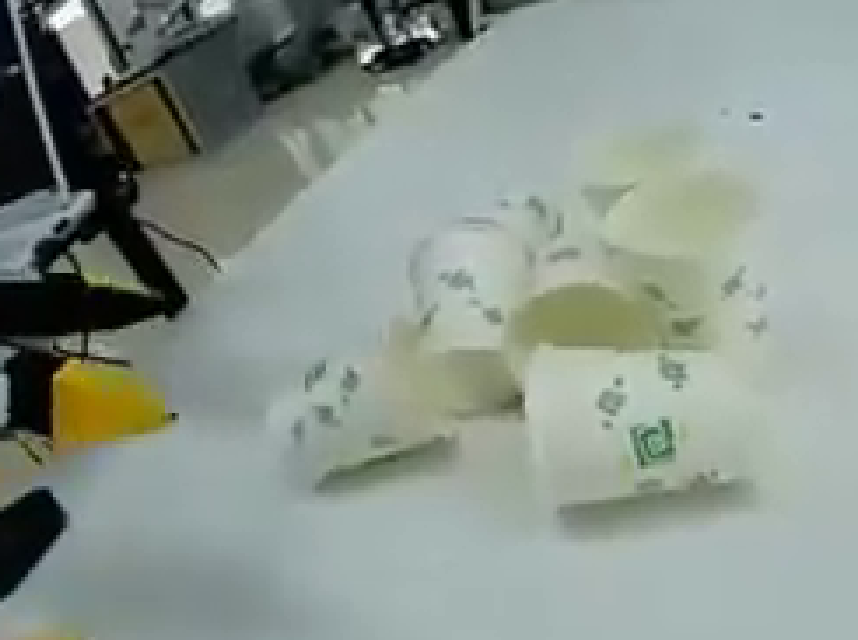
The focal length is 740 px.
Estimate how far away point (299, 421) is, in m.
0.36
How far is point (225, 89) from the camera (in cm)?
456.9
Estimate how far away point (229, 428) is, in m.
0.47
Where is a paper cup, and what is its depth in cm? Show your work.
Location: (628, 421)
Opposite edges: (530, 426), (758, 426)
Apparent size = 758 − 530 = 228 px
True size ≈ 8.9 cm
Distance = focal length × true size / apparent size = 740 × 8.9 / 228 = 28.9 cm
